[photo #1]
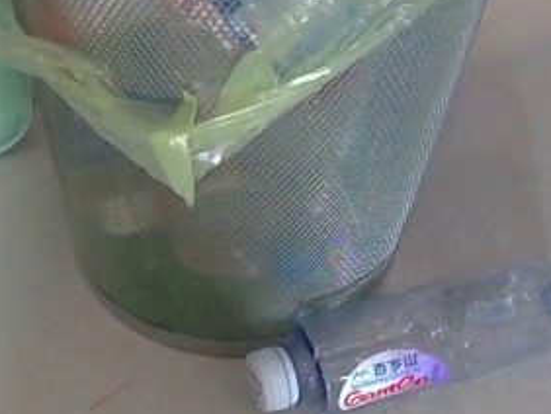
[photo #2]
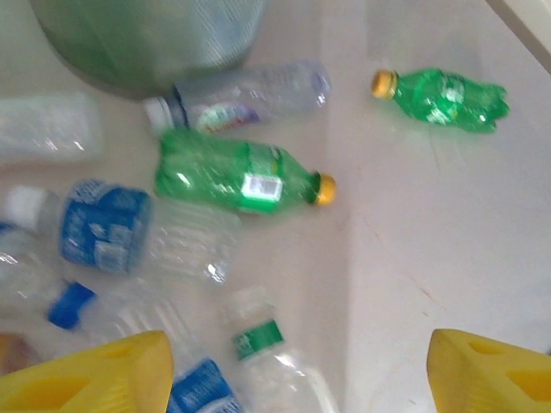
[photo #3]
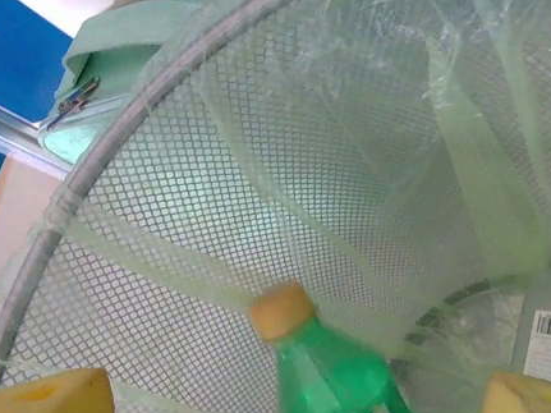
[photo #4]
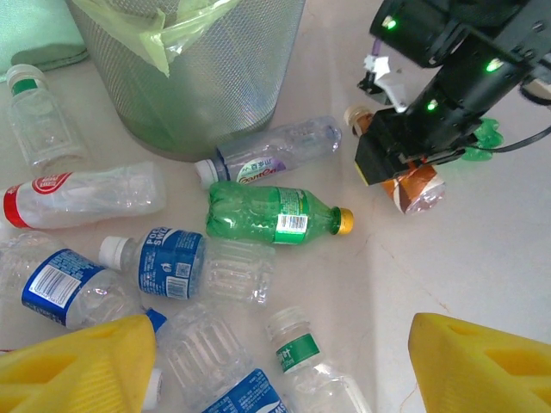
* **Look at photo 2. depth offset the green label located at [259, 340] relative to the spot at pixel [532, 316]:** -11 cm.
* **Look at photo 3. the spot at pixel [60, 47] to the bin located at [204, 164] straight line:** 32 cm.
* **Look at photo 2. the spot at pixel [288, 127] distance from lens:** 42 cm.
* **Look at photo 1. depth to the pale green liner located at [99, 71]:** 29 cm.
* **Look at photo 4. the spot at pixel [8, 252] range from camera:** 28 cm.
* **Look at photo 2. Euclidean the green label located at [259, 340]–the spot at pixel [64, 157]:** 20 cm.
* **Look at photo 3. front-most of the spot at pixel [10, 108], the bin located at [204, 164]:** The bin located at [204, 164].
